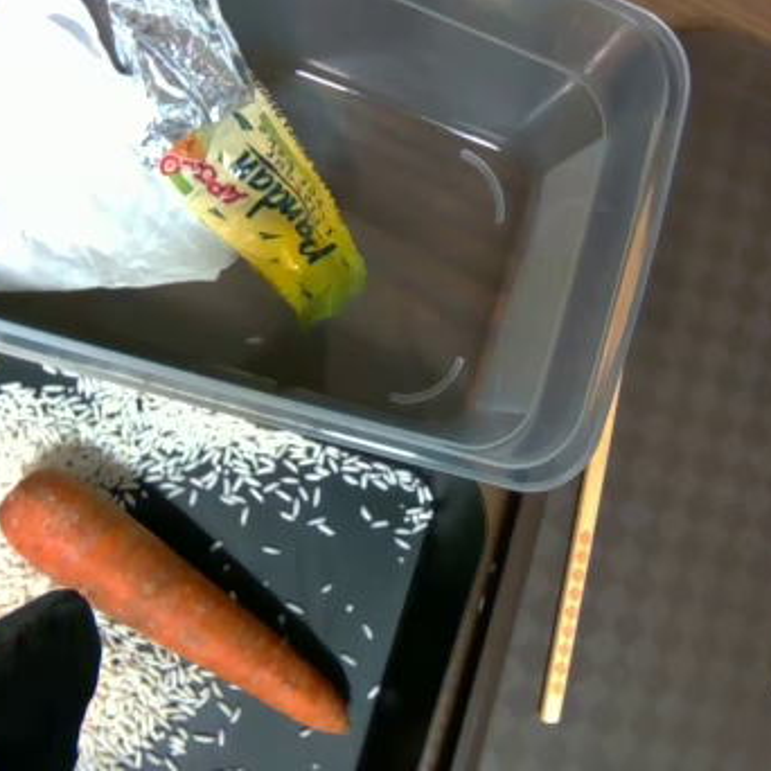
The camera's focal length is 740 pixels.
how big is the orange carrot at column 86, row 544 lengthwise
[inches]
5
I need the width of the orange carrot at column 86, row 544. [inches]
1
